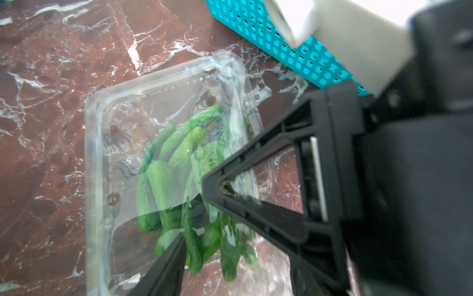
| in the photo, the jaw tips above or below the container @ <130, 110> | below |
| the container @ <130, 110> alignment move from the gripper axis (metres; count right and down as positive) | -0.128, -0.034 |
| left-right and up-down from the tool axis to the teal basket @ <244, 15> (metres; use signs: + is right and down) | 0.009, -0.127 |
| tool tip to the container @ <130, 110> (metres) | 0.191 |
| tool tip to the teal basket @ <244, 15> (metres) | 0.208 |
